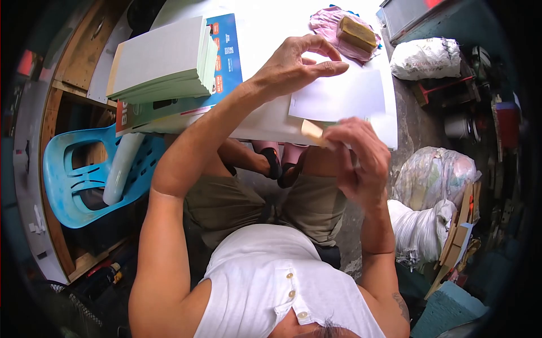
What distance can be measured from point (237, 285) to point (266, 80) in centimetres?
28.2

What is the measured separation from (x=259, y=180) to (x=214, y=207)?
61.4cm

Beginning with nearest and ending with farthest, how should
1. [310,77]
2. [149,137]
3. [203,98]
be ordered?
[310,77] → [203,98] → [149,137]

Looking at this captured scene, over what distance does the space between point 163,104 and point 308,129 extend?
261 millimetres

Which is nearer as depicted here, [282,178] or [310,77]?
[310,77]

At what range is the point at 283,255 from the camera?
0.325m

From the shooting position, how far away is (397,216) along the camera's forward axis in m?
0.974

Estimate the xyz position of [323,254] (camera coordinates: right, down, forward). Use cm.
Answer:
(16.8, 26.1, 42.8)

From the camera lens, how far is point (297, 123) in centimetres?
28.0

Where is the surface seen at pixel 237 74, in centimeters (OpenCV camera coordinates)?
(-5.0, -15.9, 27.7)

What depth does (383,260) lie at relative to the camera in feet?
0.854

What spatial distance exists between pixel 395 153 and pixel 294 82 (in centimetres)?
142.3

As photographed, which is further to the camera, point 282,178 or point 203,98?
point 282,178

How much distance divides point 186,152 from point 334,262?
0.493m

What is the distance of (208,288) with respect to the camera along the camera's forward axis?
0.188m

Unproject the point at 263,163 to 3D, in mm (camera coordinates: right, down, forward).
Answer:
(-4, -2, 667)

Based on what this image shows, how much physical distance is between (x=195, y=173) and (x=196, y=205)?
217 millimetres

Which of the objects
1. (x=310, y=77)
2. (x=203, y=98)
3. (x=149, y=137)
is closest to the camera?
(x=310, y=77)

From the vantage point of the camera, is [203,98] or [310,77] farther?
[203,98]

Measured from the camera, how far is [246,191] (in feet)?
1.777

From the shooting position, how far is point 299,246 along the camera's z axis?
0.381 meters

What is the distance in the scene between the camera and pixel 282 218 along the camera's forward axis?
1.587ft

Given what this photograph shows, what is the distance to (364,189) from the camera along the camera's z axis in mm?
182
